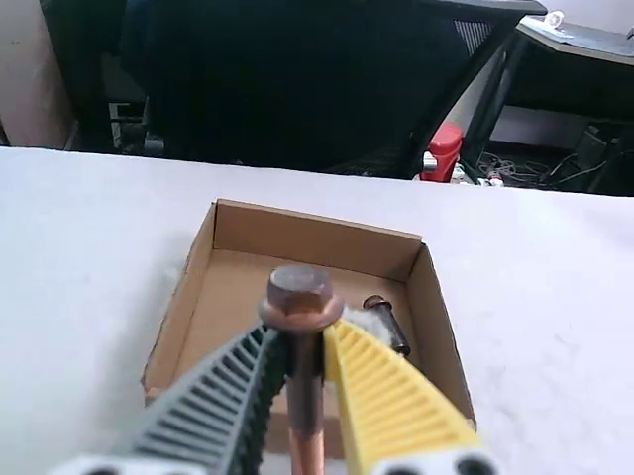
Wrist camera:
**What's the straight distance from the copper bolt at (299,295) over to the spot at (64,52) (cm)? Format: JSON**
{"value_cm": 162.4}

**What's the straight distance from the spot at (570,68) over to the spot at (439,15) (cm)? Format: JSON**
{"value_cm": 183.0}

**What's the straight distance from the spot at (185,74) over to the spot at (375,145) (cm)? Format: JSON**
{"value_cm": 29.9}

